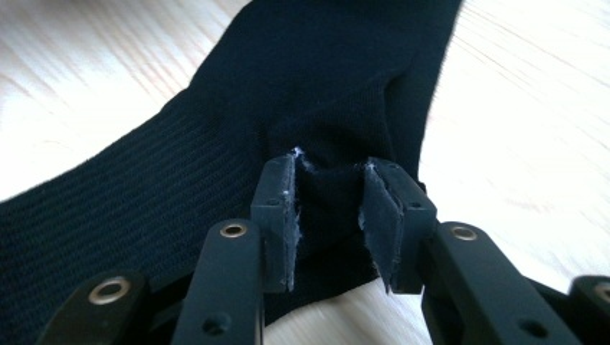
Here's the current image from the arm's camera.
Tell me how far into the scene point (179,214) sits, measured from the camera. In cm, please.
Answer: 9.7
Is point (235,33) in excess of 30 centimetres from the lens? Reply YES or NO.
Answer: NO
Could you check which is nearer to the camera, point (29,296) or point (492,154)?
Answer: point (29,296)
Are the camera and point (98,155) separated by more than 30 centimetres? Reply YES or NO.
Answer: NO
